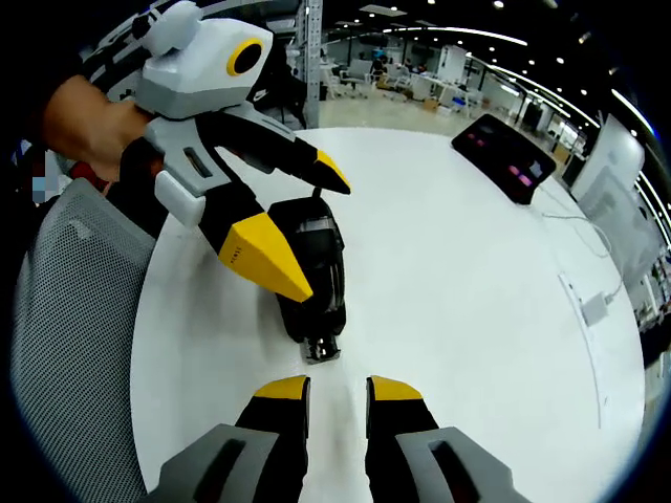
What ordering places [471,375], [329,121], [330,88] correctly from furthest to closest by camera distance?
[330,88] > [329,121] > [471,375]

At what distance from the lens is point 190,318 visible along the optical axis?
0.574 ft

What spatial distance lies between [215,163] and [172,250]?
0.190 metres

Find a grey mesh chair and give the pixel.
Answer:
(74,313)

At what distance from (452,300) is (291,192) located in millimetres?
234

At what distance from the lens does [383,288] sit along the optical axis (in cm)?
20.3

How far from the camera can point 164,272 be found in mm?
200

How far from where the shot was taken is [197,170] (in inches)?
3.51

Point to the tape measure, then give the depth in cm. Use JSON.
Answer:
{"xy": [320, 271], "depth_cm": 12.3}

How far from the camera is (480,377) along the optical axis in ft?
0.507

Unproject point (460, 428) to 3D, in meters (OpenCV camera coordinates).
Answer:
(0.104, 0.136, 0.129)

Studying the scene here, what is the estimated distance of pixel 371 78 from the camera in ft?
9.849

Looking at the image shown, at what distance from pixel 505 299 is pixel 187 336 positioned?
13.27 inches

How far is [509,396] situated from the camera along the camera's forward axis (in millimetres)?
140

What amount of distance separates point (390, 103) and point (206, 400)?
4.074 m

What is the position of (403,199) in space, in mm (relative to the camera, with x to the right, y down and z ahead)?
(87, -90, 280)

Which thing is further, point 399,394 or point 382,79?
point 382,79

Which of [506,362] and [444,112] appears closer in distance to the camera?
[506,362]

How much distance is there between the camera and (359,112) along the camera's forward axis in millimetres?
2411
